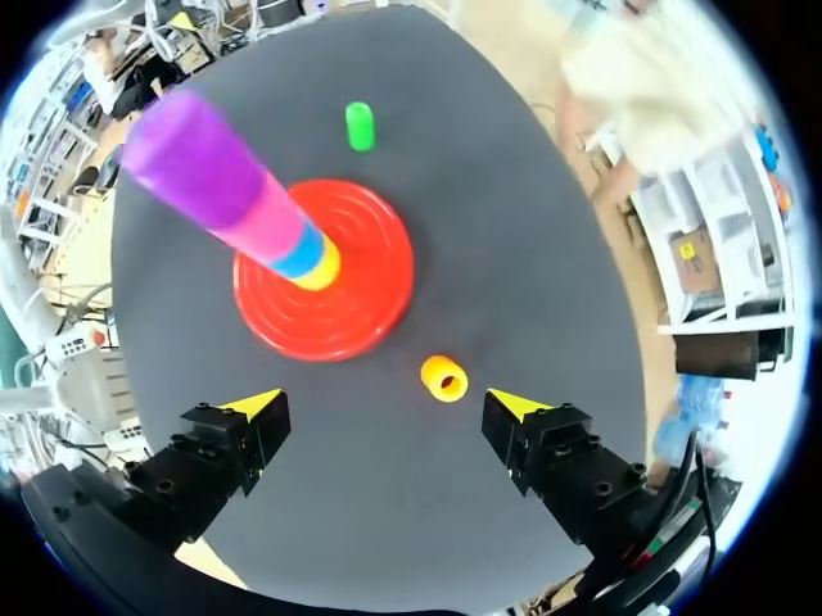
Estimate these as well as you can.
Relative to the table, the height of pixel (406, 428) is 0 mm.
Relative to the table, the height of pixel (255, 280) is 23 mm.
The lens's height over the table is 243 mm.
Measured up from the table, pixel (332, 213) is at 22 mm.
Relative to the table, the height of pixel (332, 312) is 23 mm.
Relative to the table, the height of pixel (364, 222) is 22 mm.
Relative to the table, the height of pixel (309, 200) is 21 mm.
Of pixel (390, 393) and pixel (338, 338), pixel (338, 338) is higher.
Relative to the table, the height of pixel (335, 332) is 22 mm.
